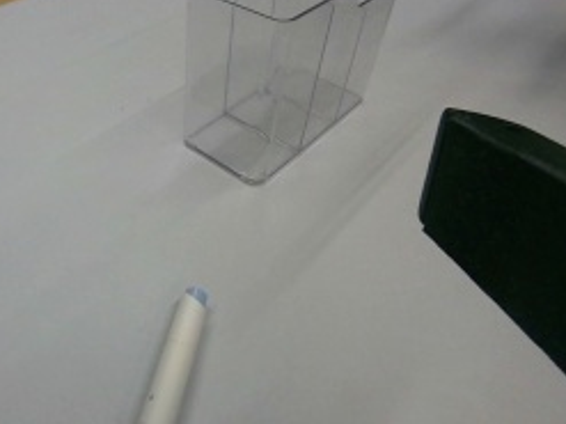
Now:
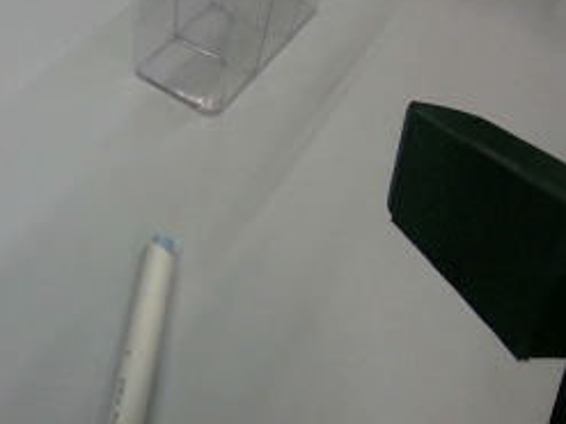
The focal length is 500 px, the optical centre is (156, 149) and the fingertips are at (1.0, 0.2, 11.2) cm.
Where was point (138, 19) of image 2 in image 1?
[190, 95]
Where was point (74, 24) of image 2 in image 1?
[131, 98]
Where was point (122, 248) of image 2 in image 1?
[154, 301]
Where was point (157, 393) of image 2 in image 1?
out of view
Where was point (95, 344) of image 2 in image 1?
[117, 389]
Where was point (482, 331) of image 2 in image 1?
out of view
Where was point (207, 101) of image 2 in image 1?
[250, 172]
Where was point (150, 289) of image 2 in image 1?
[179, 337]
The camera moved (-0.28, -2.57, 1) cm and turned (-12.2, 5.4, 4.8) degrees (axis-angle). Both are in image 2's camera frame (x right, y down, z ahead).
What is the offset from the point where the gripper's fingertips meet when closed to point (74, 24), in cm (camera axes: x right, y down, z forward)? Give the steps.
Same point in image 1: (131, 98)
Lens distortion: small
Corrected for the turn = (131, 98) rotated by (12.2, -5.4, -4.8) degrees = (72, -10)
Disparity in y = -10 − 24 = -34 px
Pixels from centre = -10 − 149 = -159 px
Depth = (focal length × move down − pixels from centre × move ahead) ÷ disparity = (500 × (-2.57) − (-159) × 1) ÷ (-34) = (-1285 − (-159)) ÷ (-34) = -1126 ÷ (-34) = 33.1 cm
Right of the camera = (x − centre x) × depth ÷ focal length = (74 − 156) × 33.1 ÷ 500 = -5.4 cm
Down from the camera = (y − centre y) × depth ÷ focal length = (24 − 149) × 33.1 ÷ 500 = -8.3 cm
Offset = (right, down, depth) − fingertips = (-5.4, -8.3, 33.1) − (1.0, 0.2, 11.2) = (-6.4, -8.5, 21.9) cm
If I closed now, would that point be between the fingertips? no
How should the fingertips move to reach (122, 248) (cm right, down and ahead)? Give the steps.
Same point in image 1: (154, 301)
Lens distortion: small
Corrected for the turn = (154, 301) rotated by (12.2, -5.4, -4.8) degrees = (116, 192)
Disparity in y = 192 − 248 = -56 px
Pixels from centre = 192 − 149 = 43 px
Depth = (focal length × move down − pixels from centre × move ahead) ÷ disparity = (500 × (-2.57) − 43 × 1) ÷ (-56) = (-1285 − 43) ÷ (-56) = -1328 ÷ (-56) = 23.7 cm
Right of the camera = (x − centre x) × depth ÷ focal length = (122 − 156) × 23.7 ÷ 500 = -1.6 cm
Down from the camera = (y − centre y) × depth ÷ focal length = (248 − 149) × 23.7 ÷ 500 = 4.7 cm
Offset = (right, down, depth) − fingertips = (-1.6, 4.7, 23.7) − (1.0, 0.2, 11.2) = (-2.6, 4.5, 12.5) cm
If I closed now, would that point be between the fingertips? no
